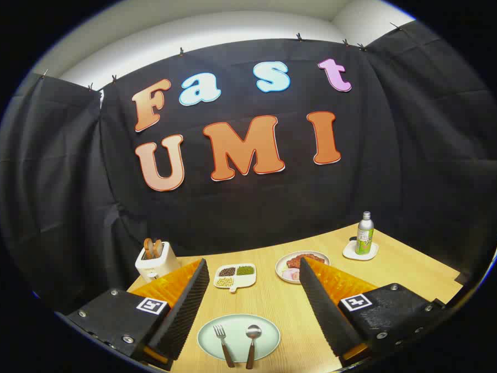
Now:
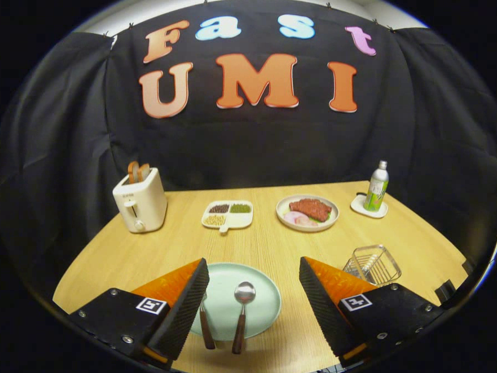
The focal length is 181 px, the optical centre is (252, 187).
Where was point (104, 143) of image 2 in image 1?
[113, 212]
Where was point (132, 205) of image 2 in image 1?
[154, 276]
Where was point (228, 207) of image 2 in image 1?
[235, 270]
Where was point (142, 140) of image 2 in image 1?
[149, 210]
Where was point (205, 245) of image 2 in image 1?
[219, 302]
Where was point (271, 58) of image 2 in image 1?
[254, 123]
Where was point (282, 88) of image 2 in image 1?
[268, 154]
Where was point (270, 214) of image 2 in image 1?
[271, 273]
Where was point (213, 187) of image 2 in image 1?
[219, 250]
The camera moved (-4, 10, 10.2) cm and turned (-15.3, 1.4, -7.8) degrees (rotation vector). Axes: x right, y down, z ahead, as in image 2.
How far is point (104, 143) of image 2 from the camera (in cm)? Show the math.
In image 1: (113, 212)
Lens distortion: too large to triangulate
Depth ≈ 68.9 cm
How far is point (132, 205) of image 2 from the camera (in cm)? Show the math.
In image 1: (154, 276)
Lens distortion: too large to triangulate
Depth ≈ 41.5 cm
